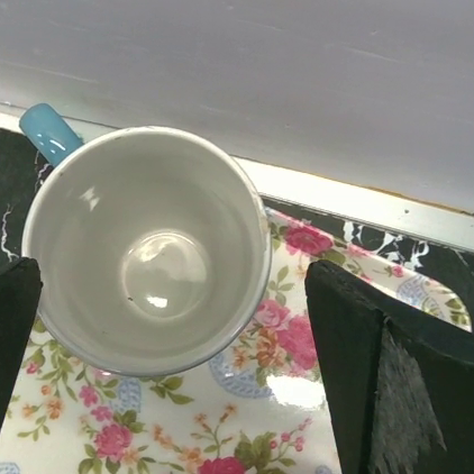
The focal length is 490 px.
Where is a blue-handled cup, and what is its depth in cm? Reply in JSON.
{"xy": [146, 235], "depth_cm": 19.5}
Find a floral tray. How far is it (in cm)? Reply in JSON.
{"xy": [228, 419], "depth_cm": 24.1}
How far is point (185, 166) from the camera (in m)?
0.171
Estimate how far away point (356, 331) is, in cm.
10.5
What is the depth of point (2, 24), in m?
0.220
